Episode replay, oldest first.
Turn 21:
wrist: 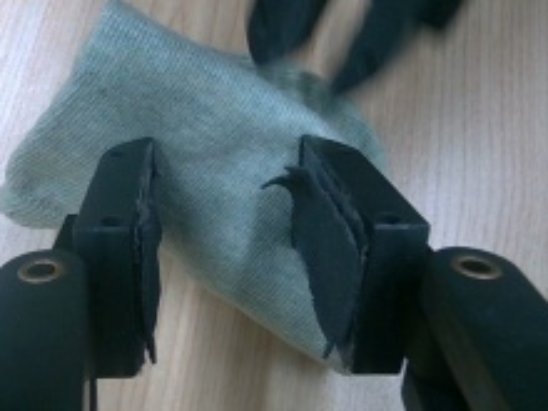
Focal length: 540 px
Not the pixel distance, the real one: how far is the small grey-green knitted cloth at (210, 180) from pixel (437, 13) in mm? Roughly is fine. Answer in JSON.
{"estimate_mm": 48}
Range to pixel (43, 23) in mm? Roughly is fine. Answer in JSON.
{"estimate_mm": 142}
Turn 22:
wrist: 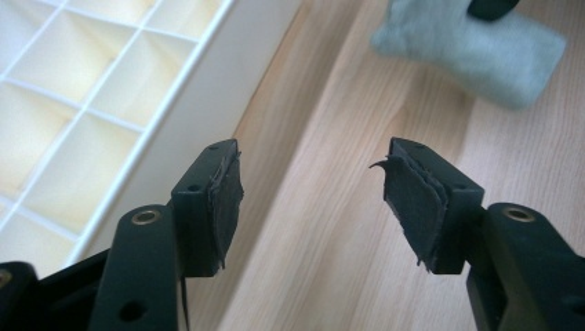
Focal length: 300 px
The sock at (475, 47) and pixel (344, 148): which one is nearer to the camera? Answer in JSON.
{"estimate": "sock at (475, 47)"}
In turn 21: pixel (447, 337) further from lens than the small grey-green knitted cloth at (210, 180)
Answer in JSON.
{"estimate": false}
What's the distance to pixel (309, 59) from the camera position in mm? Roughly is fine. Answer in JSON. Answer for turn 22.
{"estimate_mm": 213}
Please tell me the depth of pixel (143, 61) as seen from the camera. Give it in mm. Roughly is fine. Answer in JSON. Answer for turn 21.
{"estimate_mm": 84}
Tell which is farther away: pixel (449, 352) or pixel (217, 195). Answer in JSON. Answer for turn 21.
{"estimate": "pixel (217, 195)"}
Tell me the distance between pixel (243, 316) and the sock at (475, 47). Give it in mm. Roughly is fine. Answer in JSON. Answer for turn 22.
{"estimate_mm": 174}
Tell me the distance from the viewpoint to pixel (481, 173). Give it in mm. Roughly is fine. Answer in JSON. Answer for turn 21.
{"estimate_mm": 144}
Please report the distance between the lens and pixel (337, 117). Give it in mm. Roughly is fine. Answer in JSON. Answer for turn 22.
{"estimate_mm": 194}
